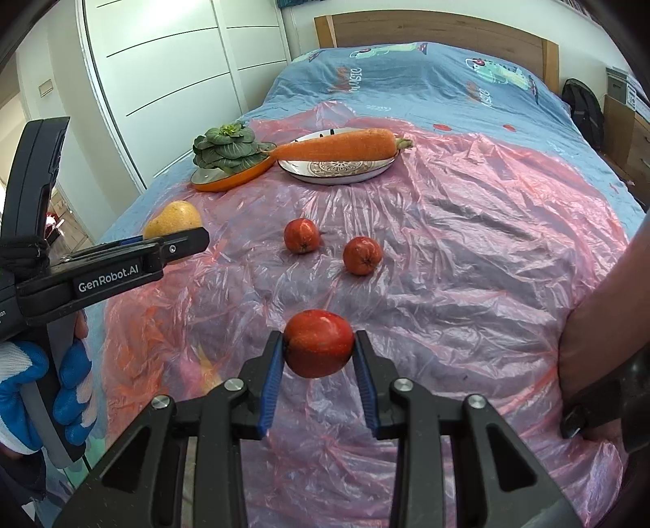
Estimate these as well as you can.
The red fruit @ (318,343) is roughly 3.1 centimetres across.
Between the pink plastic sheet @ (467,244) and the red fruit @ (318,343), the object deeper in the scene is the pink plastic sheet.
